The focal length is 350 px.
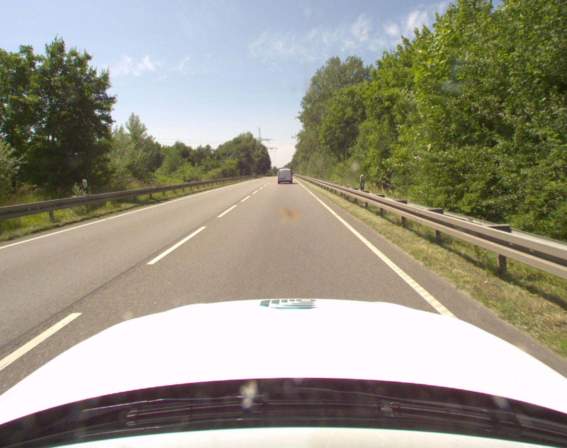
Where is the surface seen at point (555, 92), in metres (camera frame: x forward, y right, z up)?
(6.43, 5.33, 2.54)

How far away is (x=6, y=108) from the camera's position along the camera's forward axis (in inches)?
581

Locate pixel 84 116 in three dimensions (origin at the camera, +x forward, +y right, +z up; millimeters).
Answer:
(18779, -11202, 5983)

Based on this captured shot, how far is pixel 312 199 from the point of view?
58.9 ft

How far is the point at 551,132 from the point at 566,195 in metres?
1.39

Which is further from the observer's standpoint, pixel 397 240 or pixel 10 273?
pixel 397 240

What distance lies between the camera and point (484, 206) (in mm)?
8865

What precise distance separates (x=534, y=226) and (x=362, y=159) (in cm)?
1913

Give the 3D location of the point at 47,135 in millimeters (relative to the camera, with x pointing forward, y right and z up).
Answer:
(18287, -12849, 4742)

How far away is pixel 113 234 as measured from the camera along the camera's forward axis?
888cm

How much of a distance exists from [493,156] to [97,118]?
19.7 meters

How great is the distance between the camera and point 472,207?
913cm

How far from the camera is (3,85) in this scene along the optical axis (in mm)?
16515

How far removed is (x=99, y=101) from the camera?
19.4 meters

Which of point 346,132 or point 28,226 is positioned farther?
point 346,132

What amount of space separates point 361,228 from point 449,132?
3260 mm

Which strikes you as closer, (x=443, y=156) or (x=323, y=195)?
(x=443, y=156)

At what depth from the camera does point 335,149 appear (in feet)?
122

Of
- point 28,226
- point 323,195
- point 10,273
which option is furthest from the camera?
point 323,195

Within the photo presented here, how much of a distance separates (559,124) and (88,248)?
9.12 m

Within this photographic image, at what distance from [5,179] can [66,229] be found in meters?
8.03

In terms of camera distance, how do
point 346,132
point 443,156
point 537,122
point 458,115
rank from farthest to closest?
1. point 346,132
2. point 443,156
3. point 458,115
4. point 537,122

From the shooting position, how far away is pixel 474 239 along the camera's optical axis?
484 centimetres
